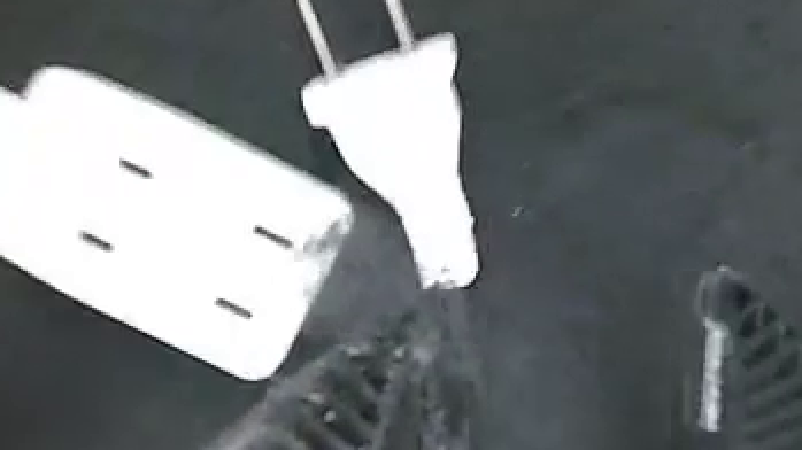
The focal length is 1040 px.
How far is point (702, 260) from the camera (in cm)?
18.3
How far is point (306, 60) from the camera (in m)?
0.172
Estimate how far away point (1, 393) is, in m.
0.167
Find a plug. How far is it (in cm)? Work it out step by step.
Location: (389, 111)
Endpoints: (330, 132), (461, 119)
Span in pixels = √((461 - 330)² + (132 - 119)²) = 132 px
Real span ≈ 2.2 cm
Depth = focal length × real span / span in pixels = 1040 × 2.2 / 132 = 17.3 cm
